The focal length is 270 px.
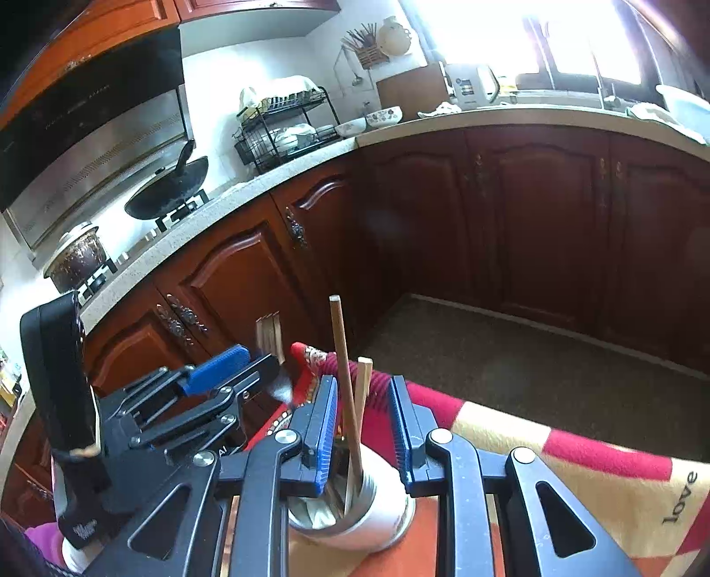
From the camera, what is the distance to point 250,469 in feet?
0.204

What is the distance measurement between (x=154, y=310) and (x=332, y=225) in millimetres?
605

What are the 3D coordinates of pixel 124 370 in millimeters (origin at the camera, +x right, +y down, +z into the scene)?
(-583, 137, 493)

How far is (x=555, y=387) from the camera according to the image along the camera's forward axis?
692 millimetres

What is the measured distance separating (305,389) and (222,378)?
0.251 m

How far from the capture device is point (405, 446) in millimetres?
77

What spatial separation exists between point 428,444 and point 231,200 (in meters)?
0.703

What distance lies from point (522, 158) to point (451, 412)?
0.672 meters

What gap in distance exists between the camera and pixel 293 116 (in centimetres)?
113.9

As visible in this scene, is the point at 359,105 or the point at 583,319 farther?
the point at 359,105

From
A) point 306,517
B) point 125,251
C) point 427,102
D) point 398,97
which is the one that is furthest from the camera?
point 398,97

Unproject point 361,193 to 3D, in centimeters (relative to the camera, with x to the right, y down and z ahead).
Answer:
(1.5, -44.6, 92.9)

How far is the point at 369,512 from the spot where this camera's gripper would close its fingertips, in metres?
0.104

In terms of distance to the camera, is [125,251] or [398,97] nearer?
[125,251]

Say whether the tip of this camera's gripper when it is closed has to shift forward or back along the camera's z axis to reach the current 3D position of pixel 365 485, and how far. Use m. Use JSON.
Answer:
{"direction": "forward", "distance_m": 0.030}

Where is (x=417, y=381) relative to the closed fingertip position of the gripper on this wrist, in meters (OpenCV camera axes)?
(0.208, 0.195, 0.795)

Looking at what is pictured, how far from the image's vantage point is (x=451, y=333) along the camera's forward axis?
103.1 centimetres

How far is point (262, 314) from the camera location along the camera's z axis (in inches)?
30.17

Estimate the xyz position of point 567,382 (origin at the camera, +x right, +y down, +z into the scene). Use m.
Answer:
(0.686, 0.218, 0.683)

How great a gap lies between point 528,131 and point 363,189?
617mm

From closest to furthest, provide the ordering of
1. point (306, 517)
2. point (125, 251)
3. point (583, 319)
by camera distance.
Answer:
point (306, 517) < point (583, 319) < point (125, 251)

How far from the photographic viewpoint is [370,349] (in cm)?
110.6

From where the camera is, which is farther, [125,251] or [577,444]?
[125,251]

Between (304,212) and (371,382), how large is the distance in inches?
24.98

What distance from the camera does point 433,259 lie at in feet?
3.295

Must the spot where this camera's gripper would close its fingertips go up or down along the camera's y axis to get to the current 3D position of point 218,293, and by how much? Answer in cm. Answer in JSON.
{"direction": "up", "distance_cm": 9.5}

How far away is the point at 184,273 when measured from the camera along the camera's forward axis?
0.572 meters
